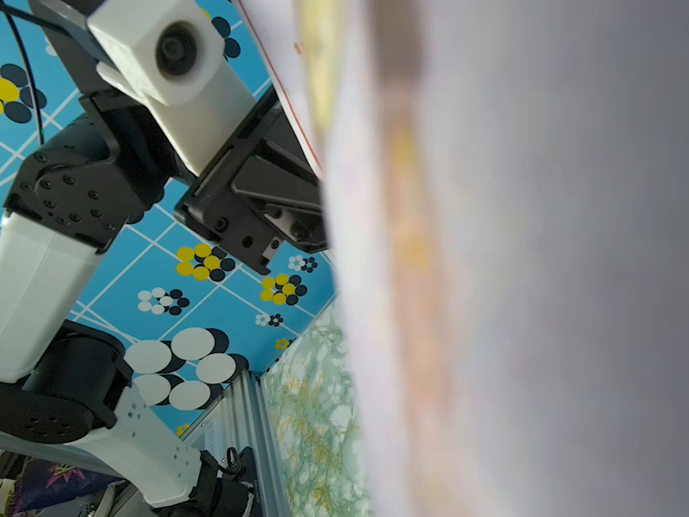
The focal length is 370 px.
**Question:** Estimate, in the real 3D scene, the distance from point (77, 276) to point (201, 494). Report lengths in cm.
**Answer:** Somewhere around 41.5 centimeters.

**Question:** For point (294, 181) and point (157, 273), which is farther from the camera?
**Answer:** Farther: point (157, 273)

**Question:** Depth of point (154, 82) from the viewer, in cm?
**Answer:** Maybe 17.4 centimeters.

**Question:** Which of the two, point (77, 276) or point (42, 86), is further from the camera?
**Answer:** Point (42, 86) is further away.

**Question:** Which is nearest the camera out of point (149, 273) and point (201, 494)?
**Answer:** Point (201, 494).

